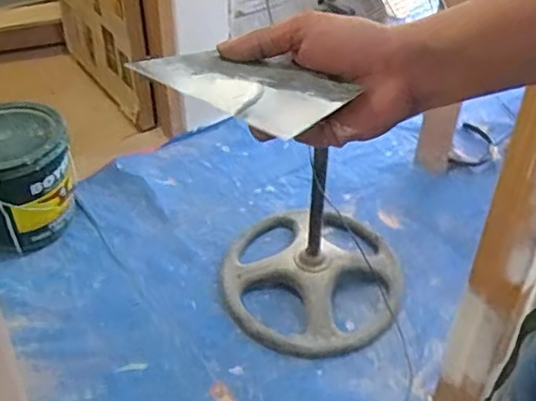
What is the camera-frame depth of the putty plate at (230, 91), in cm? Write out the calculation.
Edge pixels: (127, 64), (360, 91)
True size across the view ≈ 15.2 cm
Size in pixels = sqrt((360 - 127)^2 + (91 - 64)^2) = 235 px
Focal length ≈ 610 px
Distance from the camera = focal length * true size / size in pixels = 610 * 15.2 / 235 = 39.5 cm
